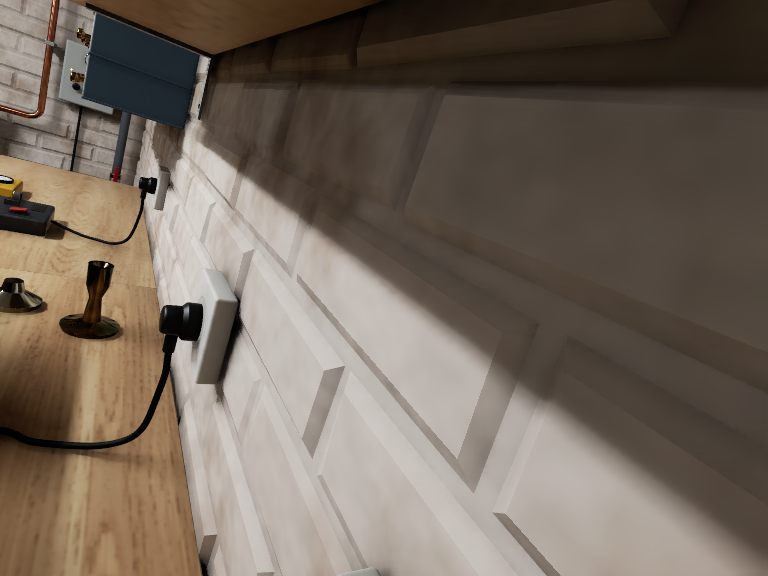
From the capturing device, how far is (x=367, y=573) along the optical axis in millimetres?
174

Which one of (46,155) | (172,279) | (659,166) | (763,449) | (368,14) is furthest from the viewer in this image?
(46,155)

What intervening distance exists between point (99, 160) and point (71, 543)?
220.0 centimetres

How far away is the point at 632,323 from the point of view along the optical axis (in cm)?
11.6

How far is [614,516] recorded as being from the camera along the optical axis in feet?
0.353

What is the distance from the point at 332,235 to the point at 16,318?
604 mm

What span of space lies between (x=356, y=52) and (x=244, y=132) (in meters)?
0.238

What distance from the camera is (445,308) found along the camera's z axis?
6.73 inches

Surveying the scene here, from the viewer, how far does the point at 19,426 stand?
0.449 metres

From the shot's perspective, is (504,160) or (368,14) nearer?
(504,160)

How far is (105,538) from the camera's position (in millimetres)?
369

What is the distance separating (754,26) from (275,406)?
295 millimetres

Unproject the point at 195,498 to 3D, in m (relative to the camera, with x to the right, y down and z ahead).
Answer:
(-0.173, 0.193, 0.417)

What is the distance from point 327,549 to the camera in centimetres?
22.0

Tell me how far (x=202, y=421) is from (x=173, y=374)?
20.1 centimetres

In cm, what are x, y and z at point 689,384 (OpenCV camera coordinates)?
(7.0, 2.2, 10.4)

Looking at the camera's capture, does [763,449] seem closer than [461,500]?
Yes

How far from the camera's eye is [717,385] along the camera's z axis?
10.0 centimetres

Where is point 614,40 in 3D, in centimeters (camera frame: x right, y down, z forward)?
(6.8, -7.3, 13.3)

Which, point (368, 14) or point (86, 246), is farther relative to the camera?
point (86, 246)

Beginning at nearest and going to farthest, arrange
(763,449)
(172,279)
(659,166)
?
(763,449) < (659,166) < (172,279)

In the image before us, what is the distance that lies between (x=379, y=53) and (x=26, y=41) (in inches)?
91.63

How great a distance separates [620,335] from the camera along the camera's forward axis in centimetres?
11.9
